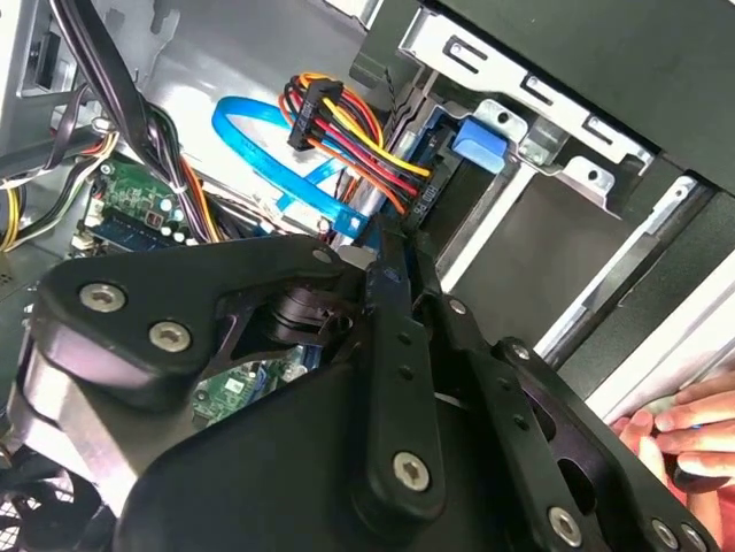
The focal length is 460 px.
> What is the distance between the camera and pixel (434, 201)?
Approximately 15.2 cm
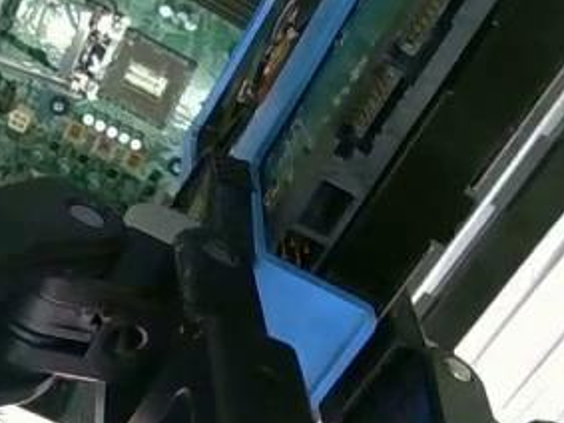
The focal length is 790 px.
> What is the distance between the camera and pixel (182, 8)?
Approximately 42.5 cm
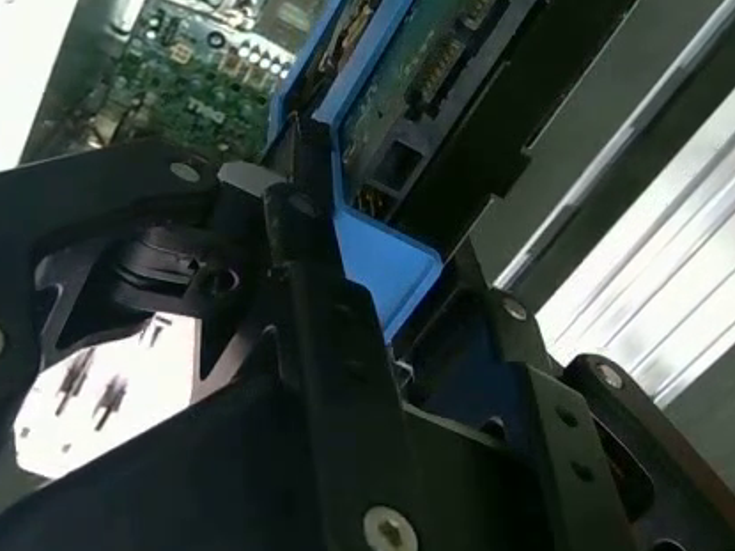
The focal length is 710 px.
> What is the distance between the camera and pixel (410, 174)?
Approximately 12.9 cm
